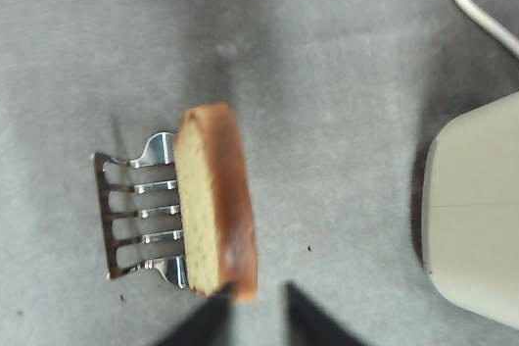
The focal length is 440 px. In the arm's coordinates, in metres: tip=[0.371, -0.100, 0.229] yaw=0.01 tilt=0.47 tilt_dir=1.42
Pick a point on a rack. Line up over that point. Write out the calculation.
Rack: at (140, 214)
Where the gripper would land: (245, 278)
Gap right in the picture ≈ -0.074 m
Gap up in the picture ≈ 0.042 m
Picture right, in the arm's axes = (cos(yaw), sin(yaw)) = (cos(0.01), sin(0.01)) = (1.000, 0.010)
Picture up, in the arm's axes = (-sin(yaw), cos(yaw)) = (-0.010, 1.000)
Move = gap right × picture right + gap up × picture up = -0.074 × (1.000, 0.010) + 0.042 × (-0.010, 1.000) = (-0.074, 0.041) m
New position = tip + move = (0.371, -0.100) + (-0.074, 0.041) = (0.297, -0.059) m
Length of the move = √((-0.074)² + 0.041²) = 0.085 m
Lined up before moving (within 0.02 m)? 0.085 ≥ 0.02, so no
